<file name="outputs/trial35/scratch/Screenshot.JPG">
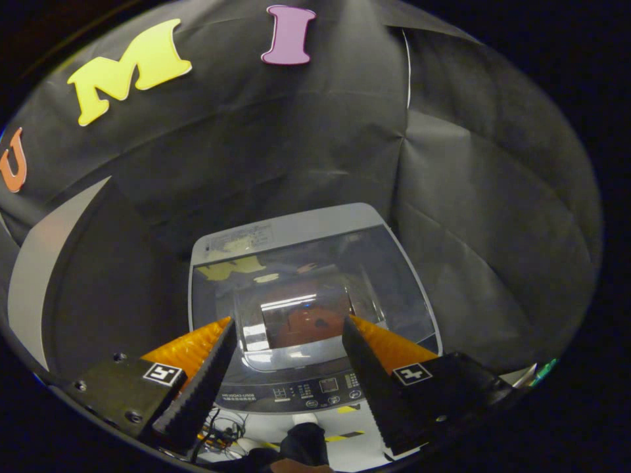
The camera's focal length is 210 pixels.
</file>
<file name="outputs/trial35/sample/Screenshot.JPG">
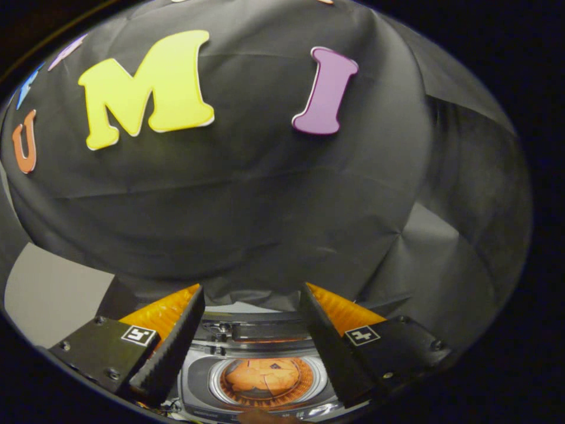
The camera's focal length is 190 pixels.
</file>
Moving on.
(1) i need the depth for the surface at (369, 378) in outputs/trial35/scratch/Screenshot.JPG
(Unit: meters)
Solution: 0.084
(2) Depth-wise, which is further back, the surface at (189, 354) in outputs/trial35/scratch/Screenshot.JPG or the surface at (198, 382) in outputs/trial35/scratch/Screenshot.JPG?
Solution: surface at (189, 354) in outputs/trial35/scratch/Screenshot.JPG
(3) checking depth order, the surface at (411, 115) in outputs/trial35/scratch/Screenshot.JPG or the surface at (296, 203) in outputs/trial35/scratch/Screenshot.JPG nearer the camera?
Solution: surface at (411, 115) in outputs/trial35/scratch/Screenshot.JPG
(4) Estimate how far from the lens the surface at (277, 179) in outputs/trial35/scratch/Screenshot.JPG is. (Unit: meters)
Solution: 0.677
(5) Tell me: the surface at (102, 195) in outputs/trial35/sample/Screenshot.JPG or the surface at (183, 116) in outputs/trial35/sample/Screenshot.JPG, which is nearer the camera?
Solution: surface at (183, 116) in outputs/trial35/sample/Screenshot.JPG
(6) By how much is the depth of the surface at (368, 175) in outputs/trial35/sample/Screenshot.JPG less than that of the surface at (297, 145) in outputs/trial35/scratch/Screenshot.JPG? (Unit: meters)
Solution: 0.114
